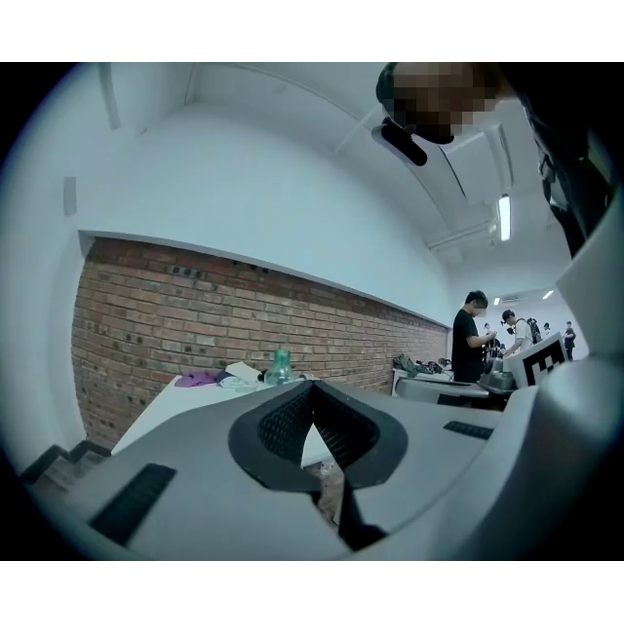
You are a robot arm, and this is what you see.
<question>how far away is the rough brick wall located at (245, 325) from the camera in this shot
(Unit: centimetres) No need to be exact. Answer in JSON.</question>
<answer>{"estimate_cm": 82}</answer>
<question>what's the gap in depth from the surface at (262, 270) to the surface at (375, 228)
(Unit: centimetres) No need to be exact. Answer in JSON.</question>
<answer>{"estimate_cm": 41}</answer>
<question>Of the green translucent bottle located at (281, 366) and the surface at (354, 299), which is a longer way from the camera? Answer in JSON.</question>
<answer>{"estimate": "surface at (354, 299)"}</answer>
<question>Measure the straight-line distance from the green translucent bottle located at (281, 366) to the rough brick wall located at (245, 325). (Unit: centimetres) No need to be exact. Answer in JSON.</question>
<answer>{"estimate_cm": 39}</answer>
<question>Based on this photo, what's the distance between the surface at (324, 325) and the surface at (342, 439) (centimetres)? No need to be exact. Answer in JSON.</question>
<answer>{"estimate_cm": 102}</answer>
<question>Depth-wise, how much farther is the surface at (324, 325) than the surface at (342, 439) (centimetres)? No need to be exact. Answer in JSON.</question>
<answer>{"estimate_cm": 101}</answer>
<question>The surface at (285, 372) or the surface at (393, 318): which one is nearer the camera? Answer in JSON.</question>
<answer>{"estimate": "surface at (285, 372)"}</answer>
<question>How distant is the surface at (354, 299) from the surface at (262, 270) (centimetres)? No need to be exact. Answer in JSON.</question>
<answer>{"estimate_cm": 80}</answer>
